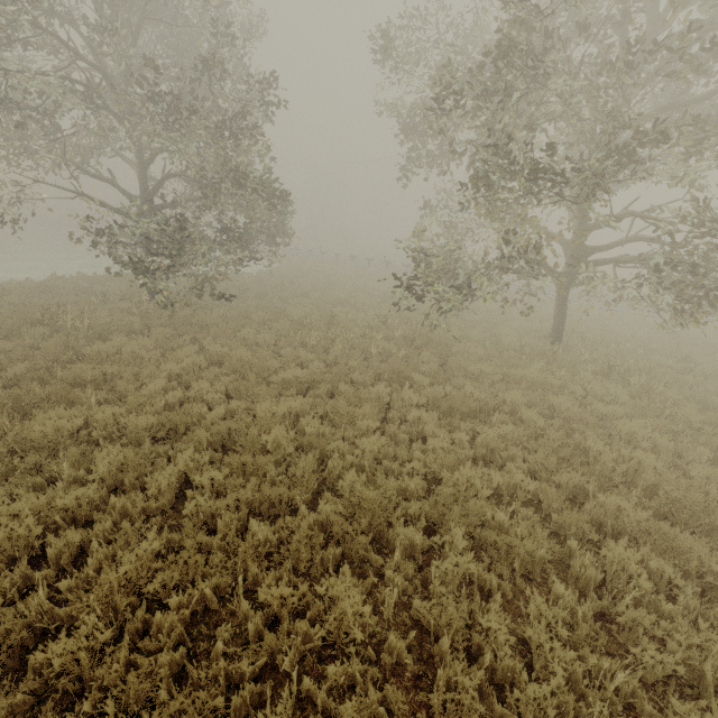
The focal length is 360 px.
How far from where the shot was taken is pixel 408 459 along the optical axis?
21.9 feet

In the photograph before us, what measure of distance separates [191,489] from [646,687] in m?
5.68

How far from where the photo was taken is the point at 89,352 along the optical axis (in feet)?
29.2

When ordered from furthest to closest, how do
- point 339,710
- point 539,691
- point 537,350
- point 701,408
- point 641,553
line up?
point 537,350
point 701,408
point 641,553
point 539,691
point 339,710

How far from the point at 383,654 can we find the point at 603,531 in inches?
150

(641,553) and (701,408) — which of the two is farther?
(701,408)

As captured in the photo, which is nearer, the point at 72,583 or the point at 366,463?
the point at 72,583

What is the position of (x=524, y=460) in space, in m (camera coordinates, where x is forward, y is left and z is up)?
(6.89, -3.18, -1.95)

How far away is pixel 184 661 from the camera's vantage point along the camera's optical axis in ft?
10.5

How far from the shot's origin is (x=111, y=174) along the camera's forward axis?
42.8 feet

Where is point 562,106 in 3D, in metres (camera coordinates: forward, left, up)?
(9.02, -5.12, 6.36)

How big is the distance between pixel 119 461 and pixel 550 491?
6.59 metres

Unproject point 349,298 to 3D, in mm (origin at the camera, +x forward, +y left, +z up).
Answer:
(17984, 478, 3007)

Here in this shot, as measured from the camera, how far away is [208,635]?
3.67 metres

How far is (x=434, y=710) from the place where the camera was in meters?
3.12

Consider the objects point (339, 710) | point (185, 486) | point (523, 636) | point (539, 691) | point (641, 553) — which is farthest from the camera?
point (185, 486)

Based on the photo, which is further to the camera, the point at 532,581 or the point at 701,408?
the point at 701,408

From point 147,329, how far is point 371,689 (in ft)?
42.0

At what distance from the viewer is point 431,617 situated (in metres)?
3.69

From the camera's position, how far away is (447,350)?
1157cm

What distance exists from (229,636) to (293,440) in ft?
11.0

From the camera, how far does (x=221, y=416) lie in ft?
24.3

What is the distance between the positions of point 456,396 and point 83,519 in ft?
22.9
